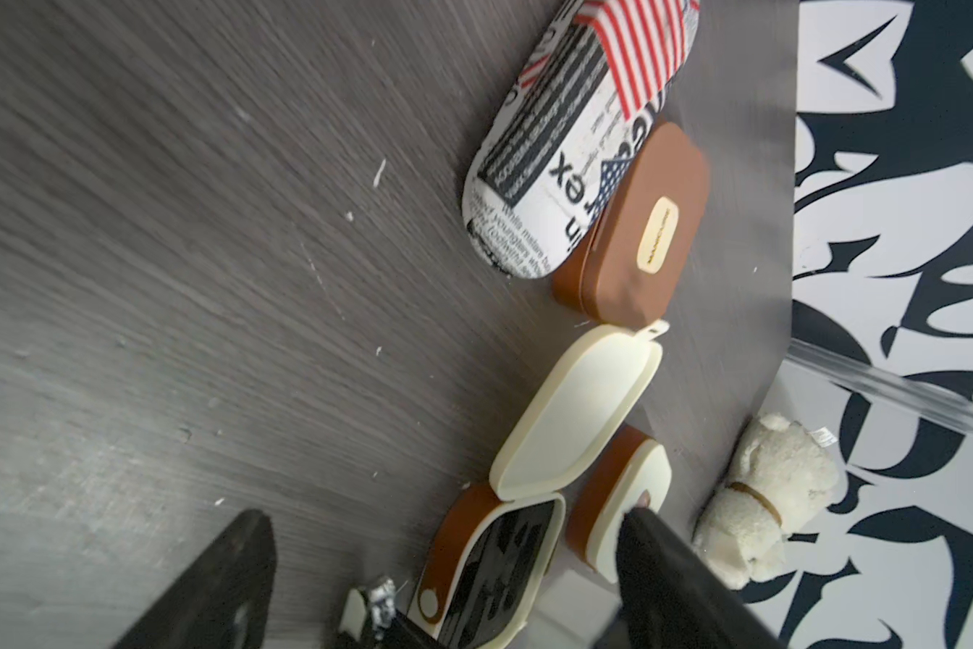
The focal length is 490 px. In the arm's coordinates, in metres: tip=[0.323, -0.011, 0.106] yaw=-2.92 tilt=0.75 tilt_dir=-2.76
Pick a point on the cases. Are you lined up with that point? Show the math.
Cases: pixel (643, 222)
Going straight down, the gripper lands at: (245, 356)
Error right in the picture ≈ 0.210 m
Error up in the picture ≈ 0.007 m
Picture right, in the arm's axes = (cos(yaw), sin(yaw)) = (cos(-2.92), sin(-2.92)) = (-0.976, -0.220)
Picture up, in the arm's axes = (-sin(yaw), cos(yaw)) = (0.220, -0.976)
Move = error right × picture right + error up × picture up = 0.210 × (-0.976, -0.220) + 0.007 × (0.220, -0.976) = (-0.203, -0.053) m
Target = tip + move = (0.323, -0.011) + (-0.203, -0.053) = (0.120, -0.064) m
Distance to move = √((-0.203)² + (-0.053)²) = 0.210 m
Lined up (within 0.02 m)? 0.210 ≥ 0.02, so no
